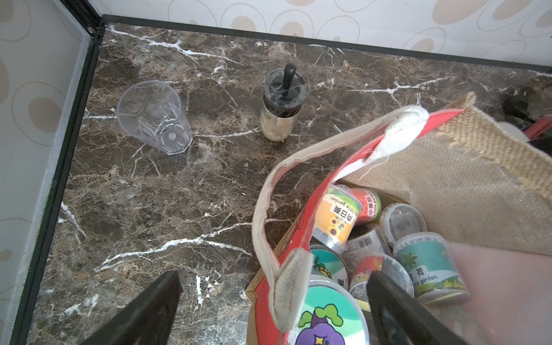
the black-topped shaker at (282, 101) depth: 27 cm.
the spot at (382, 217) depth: 30 cm.
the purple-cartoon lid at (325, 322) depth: 15 cm.
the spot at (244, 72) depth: 40 cm.
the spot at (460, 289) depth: 22 cm.
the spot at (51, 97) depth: 36 cm.
